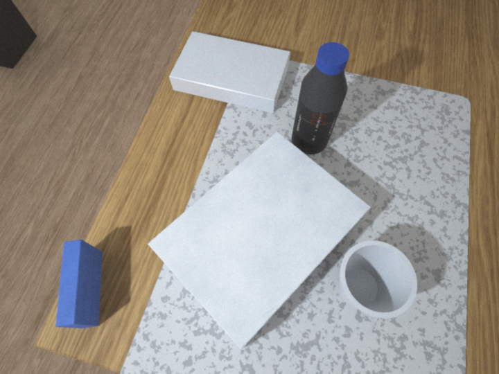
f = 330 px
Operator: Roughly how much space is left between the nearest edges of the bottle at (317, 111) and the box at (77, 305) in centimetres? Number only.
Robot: 28
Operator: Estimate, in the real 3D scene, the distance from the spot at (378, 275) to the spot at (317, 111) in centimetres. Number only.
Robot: 19
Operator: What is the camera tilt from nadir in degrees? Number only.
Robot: 25
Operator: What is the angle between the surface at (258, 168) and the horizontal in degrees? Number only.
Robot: 0
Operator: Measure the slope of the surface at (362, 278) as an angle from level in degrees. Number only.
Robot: 0
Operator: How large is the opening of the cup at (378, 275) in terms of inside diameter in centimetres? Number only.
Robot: 6
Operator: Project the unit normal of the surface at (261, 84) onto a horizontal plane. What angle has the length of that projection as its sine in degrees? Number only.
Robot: 0
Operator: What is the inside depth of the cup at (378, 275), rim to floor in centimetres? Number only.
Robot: 6
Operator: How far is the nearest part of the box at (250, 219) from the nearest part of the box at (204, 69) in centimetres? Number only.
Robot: 6
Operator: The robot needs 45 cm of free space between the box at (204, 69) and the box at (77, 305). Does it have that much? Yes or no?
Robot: no
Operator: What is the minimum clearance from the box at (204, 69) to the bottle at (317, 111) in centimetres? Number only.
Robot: 4
